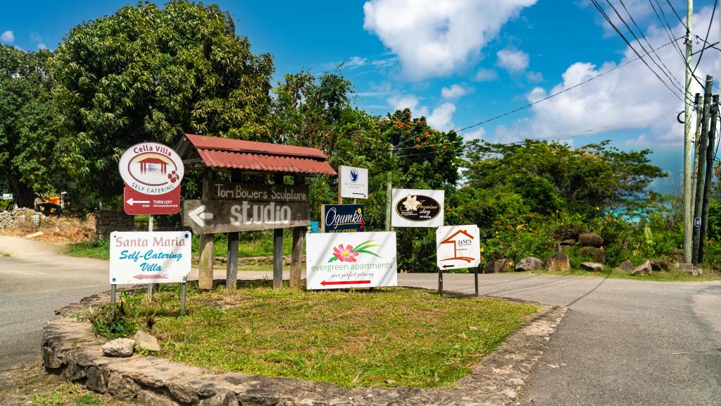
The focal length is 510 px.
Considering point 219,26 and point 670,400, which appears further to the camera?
point 219,26

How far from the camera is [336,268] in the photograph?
9188 mm

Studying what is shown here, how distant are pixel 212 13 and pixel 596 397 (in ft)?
72.8

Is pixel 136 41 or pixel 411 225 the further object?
pixel 136 41

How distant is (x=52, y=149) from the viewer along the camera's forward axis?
29203 millimetres

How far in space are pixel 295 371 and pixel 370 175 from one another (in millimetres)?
17408

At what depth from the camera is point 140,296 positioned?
776 cm

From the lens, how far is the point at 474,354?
508 cm

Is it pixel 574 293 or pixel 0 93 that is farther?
pixel 0 93

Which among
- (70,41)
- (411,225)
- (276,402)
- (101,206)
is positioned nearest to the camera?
(276,402)

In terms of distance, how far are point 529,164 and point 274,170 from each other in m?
25.7

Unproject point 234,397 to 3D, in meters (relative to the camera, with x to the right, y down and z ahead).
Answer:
(-0.92, 1.41, 3.68)

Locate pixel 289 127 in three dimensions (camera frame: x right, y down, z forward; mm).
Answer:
(-3225, -3384, 22828)

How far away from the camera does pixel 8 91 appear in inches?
1175

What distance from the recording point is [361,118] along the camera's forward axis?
25891 mm

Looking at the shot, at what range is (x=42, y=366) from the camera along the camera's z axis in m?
5.27

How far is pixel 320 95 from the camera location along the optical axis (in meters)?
24.5

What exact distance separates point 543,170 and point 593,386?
2929 centimetres

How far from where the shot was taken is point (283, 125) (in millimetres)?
22781

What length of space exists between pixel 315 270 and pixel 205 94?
13.9 meters

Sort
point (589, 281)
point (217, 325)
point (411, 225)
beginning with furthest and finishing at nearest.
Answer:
point (589, 281)
point (411, 225)
point (217, 325)

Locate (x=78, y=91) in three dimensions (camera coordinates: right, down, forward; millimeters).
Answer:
(-11104, -4367, 19922)

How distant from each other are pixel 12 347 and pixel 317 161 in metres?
5.52
